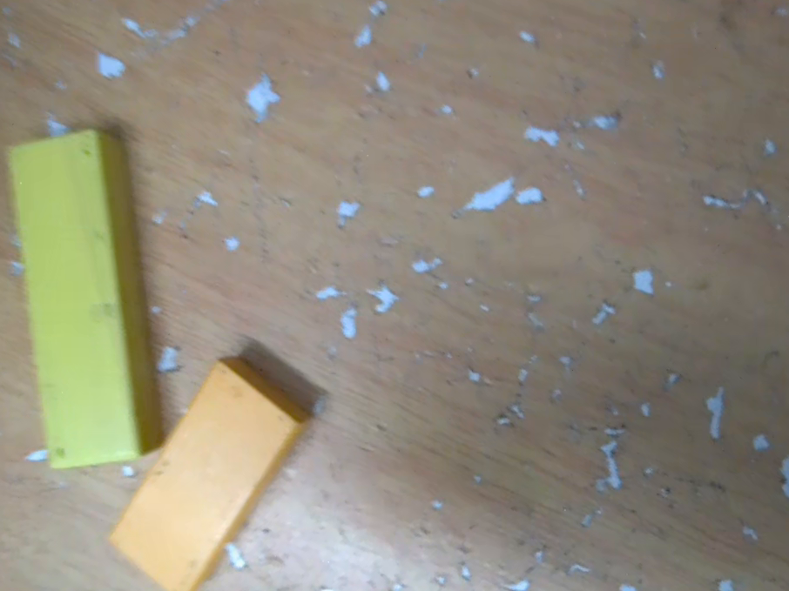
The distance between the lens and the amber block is 16.2 centimetres.
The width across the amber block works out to 3.0 centimetres.
